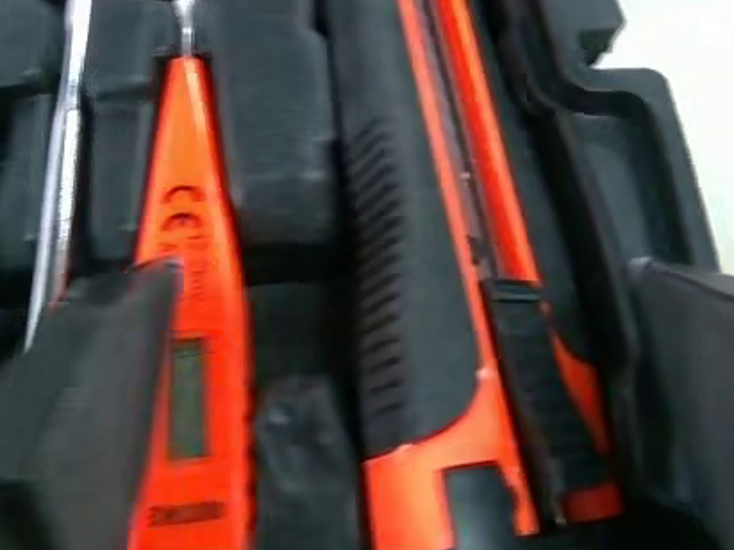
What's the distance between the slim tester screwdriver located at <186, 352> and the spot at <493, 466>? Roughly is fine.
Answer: ~5 cm
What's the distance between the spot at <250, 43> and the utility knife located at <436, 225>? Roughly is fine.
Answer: ~5 cm
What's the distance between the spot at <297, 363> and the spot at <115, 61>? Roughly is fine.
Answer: ~6 cm
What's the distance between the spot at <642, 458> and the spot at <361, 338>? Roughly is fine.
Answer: ~4 cm
